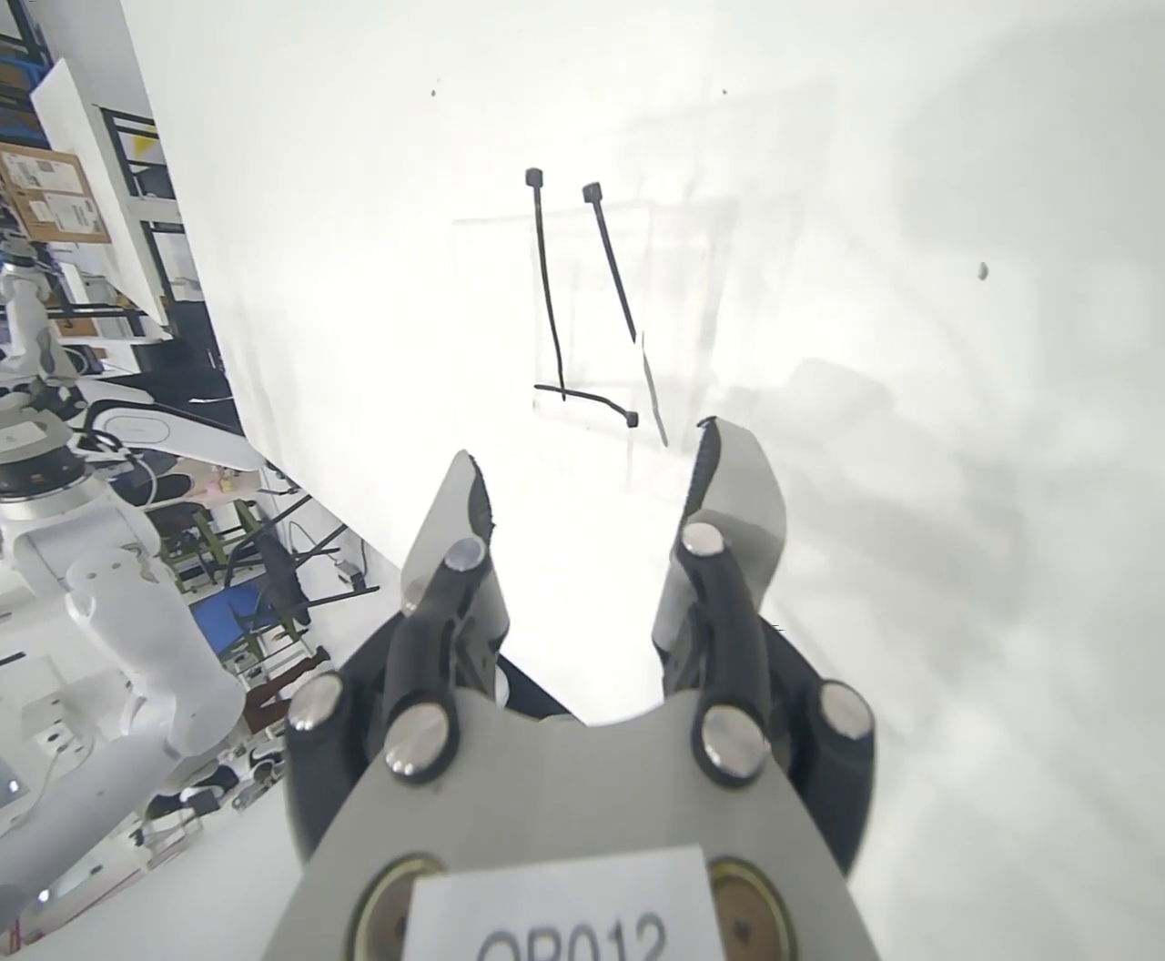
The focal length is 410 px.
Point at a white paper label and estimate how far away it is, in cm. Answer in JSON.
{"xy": [644, 905], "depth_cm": 4.6}
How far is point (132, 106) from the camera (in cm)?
221.9
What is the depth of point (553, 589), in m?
0.257
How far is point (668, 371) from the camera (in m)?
0.168
